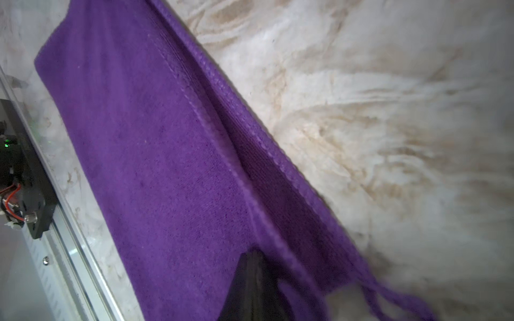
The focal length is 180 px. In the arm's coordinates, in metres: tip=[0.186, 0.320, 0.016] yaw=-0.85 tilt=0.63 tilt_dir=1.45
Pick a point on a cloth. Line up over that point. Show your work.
Cloth: at (200, 191)
Going straight down, the gripper lands at: (256, 258)
Offset right in the picture ~ -0.035 m
Offset up in the picture ~ 0.032 m
Picture right, in the arm's axes = (cos(yaw), sin(yaw)) = (cos(-0.85), sin(-0.85)) = (0.660, -0.751)
Picture up, in the arm's axes = (-sin(yaw), cos(yaw)) = (0.751, 0.660)
Move = offset right * picture right + offset up * picture up = -0.035 * (0.660, -0.751) + 0.032 * (0.751, 0.660) = (0.001, 0.047) m
Target = tip + move = (0.186, 0.320) + (0.001, 0.047) = (0.187, 0.367) m
Distance to move = sqrt(0.001**2 + 0.047**2) = 0.047 m
Lined up to begin with (within 0.02 m)? 0.047 >= 0.02, so no
